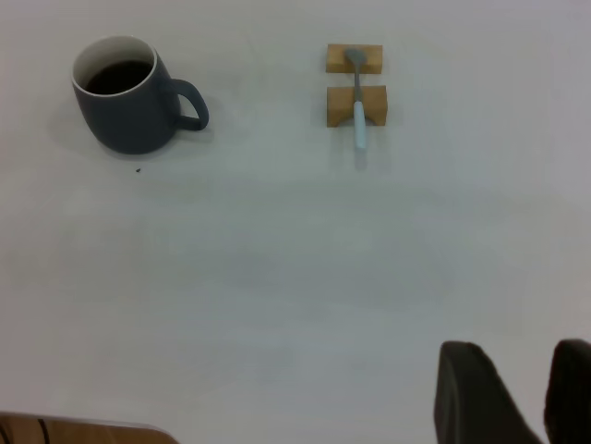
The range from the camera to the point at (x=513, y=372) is 47.0 centimetres.
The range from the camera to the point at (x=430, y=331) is 48.7 centimetres.
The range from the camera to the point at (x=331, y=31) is 66.3 centimetres.
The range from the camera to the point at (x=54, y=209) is 55.0 centimetres.
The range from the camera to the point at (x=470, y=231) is 53.4 centimetres.
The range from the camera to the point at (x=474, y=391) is 9.8 centimetres.
